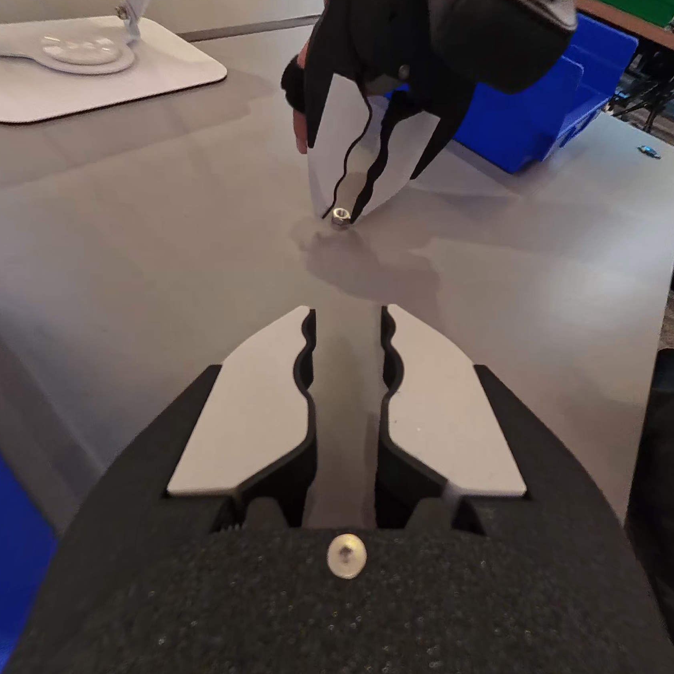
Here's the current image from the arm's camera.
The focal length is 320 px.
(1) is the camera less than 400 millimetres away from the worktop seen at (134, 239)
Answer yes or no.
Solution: Yes.
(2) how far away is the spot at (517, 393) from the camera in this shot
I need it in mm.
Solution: 201 millimetres.
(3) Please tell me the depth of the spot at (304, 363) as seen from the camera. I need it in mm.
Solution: 99 millimetres.
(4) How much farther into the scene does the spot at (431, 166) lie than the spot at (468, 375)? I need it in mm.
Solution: 242 millimetres.
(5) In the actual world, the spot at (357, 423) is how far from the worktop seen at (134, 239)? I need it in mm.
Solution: 188 millimetres.
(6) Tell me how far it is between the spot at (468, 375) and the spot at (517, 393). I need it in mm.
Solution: 140 millimetres.
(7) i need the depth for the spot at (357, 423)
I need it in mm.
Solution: 176 millimetres.
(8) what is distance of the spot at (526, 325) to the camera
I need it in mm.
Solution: 233 millimetres.
